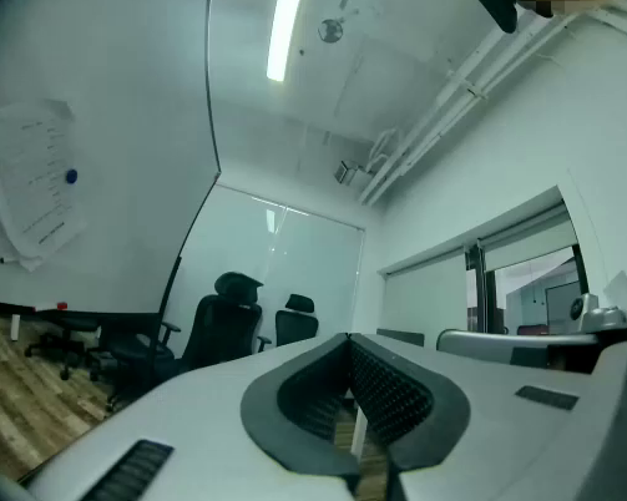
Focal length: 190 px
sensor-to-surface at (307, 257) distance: 2.7 m
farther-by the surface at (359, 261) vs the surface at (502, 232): 1.7 m
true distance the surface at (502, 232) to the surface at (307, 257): 2.3 m
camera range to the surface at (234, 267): 2.4 m
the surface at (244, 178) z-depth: 2.7 m
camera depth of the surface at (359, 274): 2.7 m
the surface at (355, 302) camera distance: 2.6 m
